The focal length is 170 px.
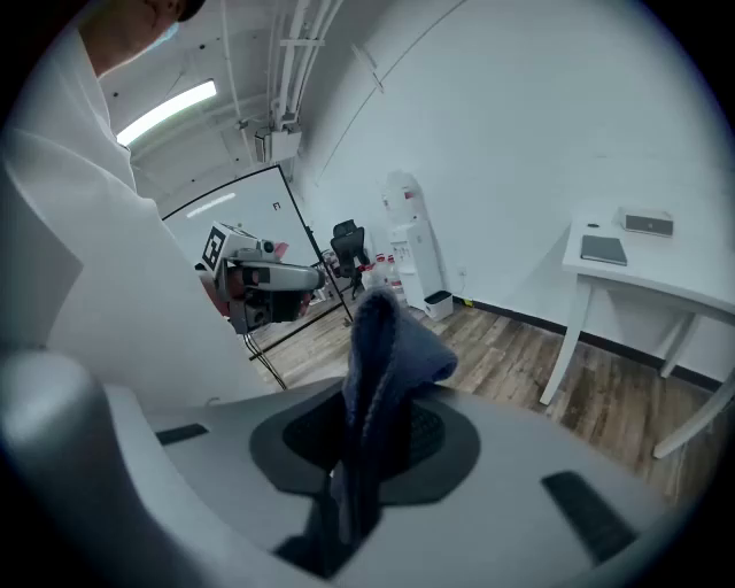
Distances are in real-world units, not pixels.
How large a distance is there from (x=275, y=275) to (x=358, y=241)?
213.7 centimetres

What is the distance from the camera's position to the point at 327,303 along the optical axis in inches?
101.37

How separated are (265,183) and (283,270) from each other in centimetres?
137.1

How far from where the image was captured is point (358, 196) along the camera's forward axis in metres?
2.084

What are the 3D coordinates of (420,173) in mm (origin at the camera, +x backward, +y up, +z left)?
(-1223, 945, -423)

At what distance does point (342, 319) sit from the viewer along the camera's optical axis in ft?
6.609

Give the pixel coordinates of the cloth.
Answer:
[385,345]

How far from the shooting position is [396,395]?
0.084 metres

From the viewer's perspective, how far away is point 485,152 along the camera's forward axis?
2.497ft

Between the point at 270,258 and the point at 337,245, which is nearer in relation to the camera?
the point at 270,258

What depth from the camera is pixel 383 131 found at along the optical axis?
4.082 ft

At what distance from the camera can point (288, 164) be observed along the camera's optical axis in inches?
127.50

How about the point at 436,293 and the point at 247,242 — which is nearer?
the point at 247,242

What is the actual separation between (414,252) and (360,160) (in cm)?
127.5

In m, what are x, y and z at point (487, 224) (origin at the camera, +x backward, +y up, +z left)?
(-1.005, 0.449, -0.805)

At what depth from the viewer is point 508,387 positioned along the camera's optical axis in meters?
0.735

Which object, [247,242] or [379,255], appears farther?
[379,255]

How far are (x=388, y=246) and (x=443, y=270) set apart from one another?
31.28 inches
